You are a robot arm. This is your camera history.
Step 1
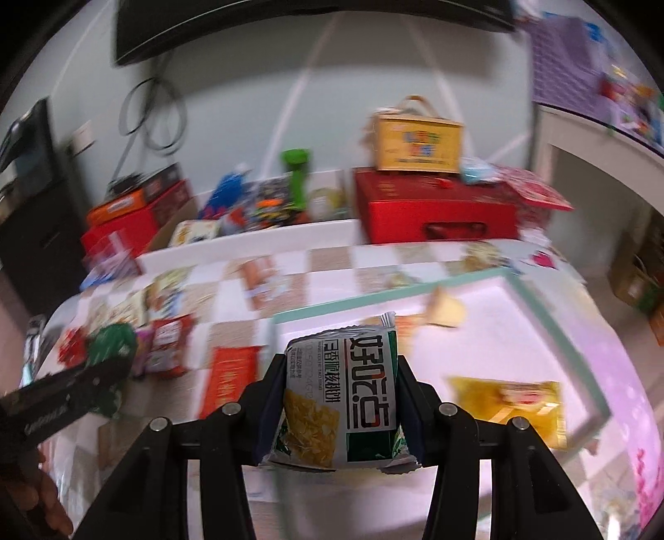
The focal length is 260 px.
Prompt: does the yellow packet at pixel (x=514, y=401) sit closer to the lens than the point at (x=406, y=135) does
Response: yes

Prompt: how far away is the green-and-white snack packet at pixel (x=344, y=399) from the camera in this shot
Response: Somewhere near 3.7 inches.

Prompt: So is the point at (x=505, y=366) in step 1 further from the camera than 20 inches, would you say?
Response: no

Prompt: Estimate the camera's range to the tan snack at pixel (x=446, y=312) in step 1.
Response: 9.2 inches, roughly.

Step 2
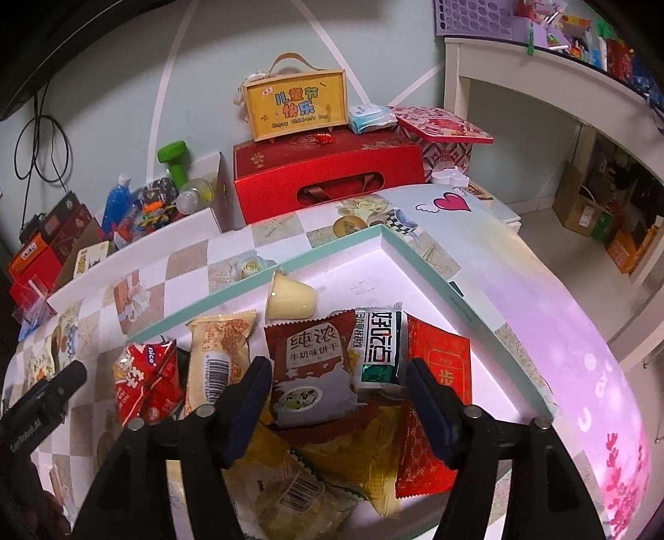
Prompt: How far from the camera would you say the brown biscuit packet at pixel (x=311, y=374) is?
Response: Somewhere near 4.8 inches.

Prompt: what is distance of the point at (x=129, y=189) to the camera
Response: About 17.7 inches from the camera.

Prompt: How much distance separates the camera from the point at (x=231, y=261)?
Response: The point at (x=231, y=261) sits about 10.8 inches away.

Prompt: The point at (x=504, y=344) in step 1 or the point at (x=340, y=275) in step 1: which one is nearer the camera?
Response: It's the point at (x=504, y=344) in step 1.

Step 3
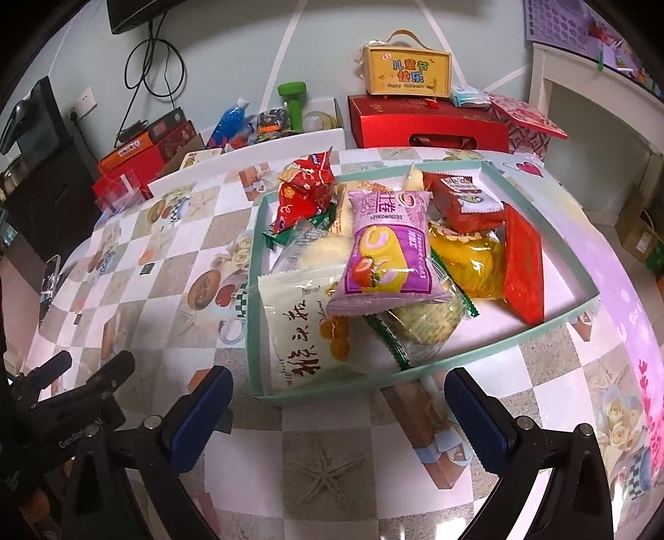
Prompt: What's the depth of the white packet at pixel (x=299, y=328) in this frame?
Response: Estimated at 6.4 inches.

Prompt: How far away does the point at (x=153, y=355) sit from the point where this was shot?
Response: It's roughly 7.9 inches from the lens.

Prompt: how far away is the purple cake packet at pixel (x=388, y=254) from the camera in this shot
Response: Somewhere near 5.2 inches.

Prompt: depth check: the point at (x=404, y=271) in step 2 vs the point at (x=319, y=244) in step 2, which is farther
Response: I'd go with the point at (x=319, y=244) in step 2.

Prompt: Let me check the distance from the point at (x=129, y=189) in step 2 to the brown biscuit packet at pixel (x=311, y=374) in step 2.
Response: It comes to 26.8 inches.

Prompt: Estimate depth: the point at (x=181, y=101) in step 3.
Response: It's about 18.8 inches away.

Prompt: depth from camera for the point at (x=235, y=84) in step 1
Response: It's 16.9 inches away.

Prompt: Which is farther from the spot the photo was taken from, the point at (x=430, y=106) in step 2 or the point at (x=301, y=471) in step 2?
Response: The point at (x=430, y=106) in step 2 is more distant.

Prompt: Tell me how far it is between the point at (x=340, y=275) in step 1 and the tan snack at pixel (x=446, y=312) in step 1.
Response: I'd say 5.7 inches.

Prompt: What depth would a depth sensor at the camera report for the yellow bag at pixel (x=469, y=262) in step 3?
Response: The yellow bag at pixel (x=469, y=262) in step 3 sits about 6.5 inches away.

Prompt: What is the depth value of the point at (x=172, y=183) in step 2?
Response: Looks like 17.8 inches.

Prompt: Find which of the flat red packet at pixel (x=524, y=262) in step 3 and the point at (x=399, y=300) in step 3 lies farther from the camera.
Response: The flat red packet at pixel (x=524, y=262) in step 3, by depth.

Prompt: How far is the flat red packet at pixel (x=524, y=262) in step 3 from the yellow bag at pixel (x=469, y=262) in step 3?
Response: I'd say 2.4 inches.

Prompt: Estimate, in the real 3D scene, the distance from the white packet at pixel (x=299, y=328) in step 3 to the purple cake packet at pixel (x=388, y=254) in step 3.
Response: Around 2.9 inches, point to point.

